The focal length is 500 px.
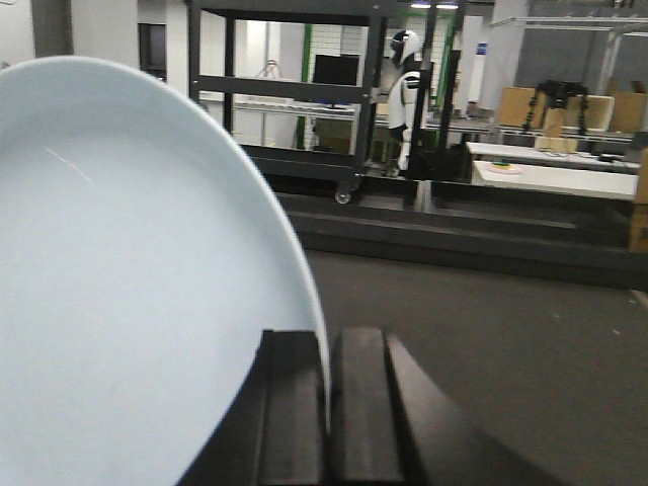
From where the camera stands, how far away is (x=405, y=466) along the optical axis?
0.074 m

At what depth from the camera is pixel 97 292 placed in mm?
168

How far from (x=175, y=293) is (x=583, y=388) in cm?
70.4

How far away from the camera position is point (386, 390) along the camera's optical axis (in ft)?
0.294

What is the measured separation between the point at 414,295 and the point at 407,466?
889 mm

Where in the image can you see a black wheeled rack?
(295, 90)

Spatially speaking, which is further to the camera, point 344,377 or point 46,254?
point 46,254

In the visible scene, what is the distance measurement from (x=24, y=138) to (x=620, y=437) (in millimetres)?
688

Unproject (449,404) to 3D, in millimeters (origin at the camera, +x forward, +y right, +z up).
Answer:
(84, 21, -30)

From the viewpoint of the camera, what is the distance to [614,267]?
1.050 metres

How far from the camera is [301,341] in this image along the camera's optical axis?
0.332ft

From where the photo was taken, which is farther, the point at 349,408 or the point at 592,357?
the point at 592,357

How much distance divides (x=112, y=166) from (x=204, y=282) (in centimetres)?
5.3

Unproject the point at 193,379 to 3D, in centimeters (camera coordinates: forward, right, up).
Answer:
(15.6, -4.1, -4.8)

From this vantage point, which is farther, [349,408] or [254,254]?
[254,254]

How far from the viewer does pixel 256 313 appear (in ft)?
0.487

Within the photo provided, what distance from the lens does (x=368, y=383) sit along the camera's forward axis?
9.2 cm

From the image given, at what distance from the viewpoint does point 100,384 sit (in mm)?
164
